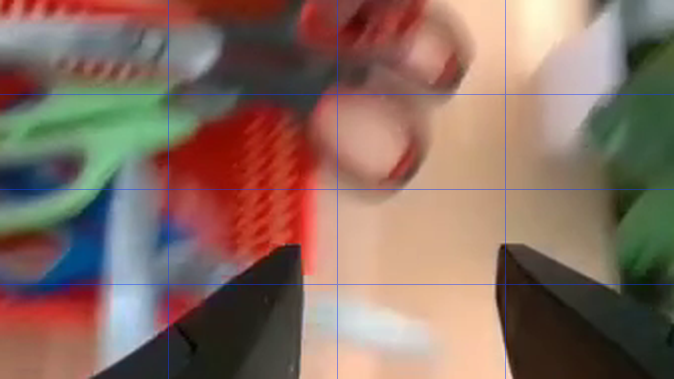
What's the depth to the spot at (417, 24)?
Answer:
It's about 11.0 inches away.
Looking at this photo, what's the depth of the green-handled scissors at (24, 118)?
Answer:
Roughly 8.7 inches from the viewpoint.
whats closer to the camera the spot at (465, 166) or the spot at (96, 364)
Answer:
That's the spot at (96, 364).
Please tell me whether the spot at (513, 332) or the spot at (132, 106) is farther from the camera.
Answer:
The spot at (132, 106) is further away.
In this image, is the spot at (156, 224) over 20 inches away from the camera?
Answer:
No
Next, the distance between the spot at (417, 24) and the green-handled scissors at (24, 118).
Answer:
Around 6.4 inches.
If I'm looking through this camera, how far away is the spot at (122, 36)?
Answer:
Approximately 8.9 inches.
